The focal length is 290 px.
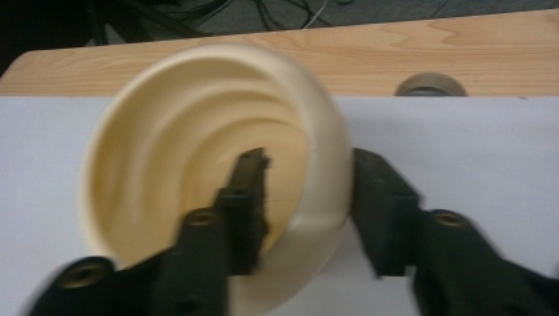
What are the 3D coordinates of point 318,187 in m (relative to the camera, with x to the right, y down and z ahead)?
(0.011, 0.009, 0.083)

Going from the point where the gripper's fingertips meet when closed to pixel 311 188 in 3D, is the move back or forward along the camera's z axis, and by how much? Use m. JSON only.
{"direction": "back", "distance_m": 0.029}

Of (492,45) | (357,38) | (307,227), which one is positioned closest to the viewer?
(307,227)

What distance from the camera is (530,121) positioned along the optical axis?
171 millimetres

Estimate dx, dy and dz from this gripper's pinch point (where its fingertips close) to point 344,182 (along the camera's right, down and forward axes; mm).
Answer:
(11, 1, -26)

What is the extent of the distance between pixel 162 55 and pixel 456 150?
31.0 centimetres

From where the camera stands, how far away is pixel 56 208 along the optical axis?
0.243m

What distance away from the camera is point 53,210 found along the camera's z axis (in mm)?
243

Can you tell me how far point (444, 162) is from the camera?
174mm

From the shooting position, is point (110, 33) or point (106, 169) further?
point (110, 33)

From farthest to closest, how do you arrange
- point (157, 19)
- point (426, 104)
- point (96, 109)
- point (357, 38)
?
point (157, 19) → point (96, 109) → point (357, 38) → point (426, 104)

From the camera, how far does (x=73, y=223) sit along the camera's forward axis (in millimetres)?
231

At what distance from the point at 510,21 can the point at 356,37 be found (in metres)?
0.119

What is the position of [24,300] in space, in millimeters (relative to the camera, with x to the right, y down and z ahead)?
(-188, 106, 211)

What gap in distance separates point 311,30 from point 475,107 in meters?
0.166

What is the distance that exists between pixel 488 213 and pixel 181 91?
16.8 cm

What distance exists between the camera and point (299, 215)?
83 mm

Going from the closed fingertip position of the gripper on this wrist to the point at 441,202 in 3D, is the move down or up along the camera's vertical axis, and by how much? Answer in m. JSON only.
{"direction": "down", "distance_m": 0.019}

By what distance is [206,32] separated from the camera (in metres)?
1.409

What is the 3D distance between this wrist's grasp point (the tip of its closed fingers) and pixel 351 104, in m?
0.117

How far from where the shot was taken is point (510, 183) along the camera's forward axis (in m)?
0.159

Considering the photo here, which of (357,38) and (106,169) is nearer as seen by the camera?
(106,169)

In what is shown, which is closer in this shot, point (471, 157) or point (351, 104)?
point (471, 157)

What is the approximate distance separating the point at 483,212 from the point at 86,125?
33.3 cm

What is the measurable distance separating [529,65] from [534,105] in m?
0.055

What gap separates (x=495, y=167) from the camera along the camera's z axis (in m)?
0.165

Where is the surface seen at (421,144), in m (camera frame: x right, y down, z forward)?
(0.091, -0.009, 0.183)
